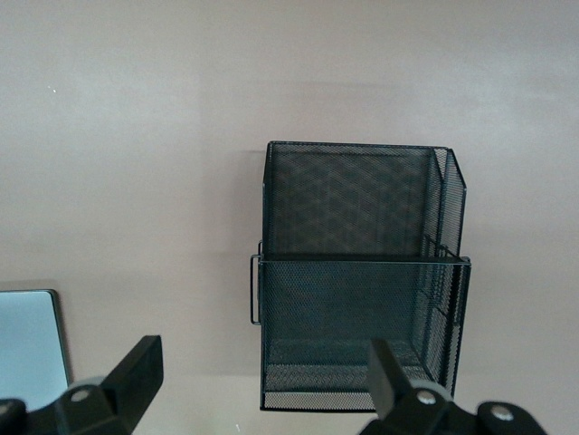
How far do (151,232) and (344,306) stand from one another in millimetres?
329

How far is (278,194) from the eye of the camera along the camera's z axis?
0.535m

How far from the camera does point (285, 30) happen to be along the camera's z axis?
49.4 cm

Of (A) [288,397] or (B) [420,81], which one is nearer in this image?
(A) [288,397]

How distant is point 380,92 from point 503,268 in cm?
34.6

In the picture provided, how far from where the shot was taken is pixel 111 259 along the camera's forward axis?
554mm

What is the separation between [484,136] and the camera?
1.725 feet

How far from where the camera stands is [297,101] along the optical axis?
0.512 m

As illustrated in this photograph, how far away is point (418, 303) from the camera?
55.6cm

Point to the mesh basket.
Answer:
(362, 271)

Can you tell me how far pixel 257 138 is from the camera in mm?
522

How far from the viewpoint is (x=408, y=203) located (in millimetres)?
540

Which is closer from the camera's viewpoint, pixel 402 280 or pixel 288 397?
pixel 288 397

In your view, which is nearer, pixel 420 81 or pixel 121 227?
pixel 420 81

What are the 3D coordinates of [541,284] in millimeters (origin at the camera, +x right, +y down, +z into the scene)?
(412, 107, 572)

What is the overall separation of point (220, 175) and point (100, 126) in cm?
18.9

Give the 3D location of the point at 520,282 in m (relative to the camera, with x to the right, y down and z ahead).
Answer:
(0.377, 0.104, 0.571)

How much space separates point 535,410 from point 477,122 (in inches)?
20.32
